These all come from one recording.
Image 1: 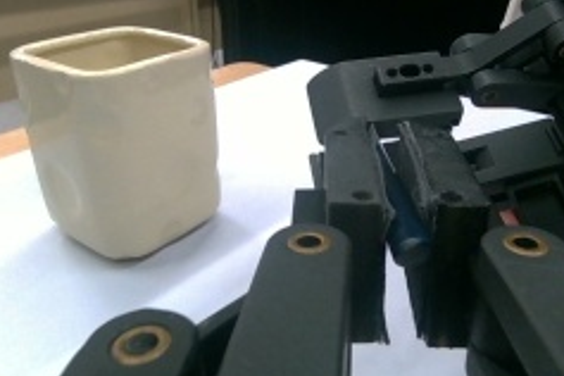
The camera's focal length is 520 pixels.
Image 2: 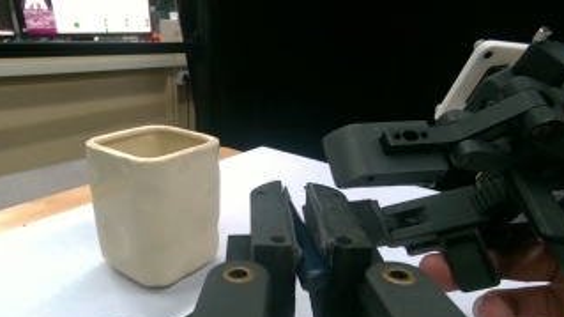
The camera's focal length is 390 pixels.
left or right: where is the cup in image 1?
left
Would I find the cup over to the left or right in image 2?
left
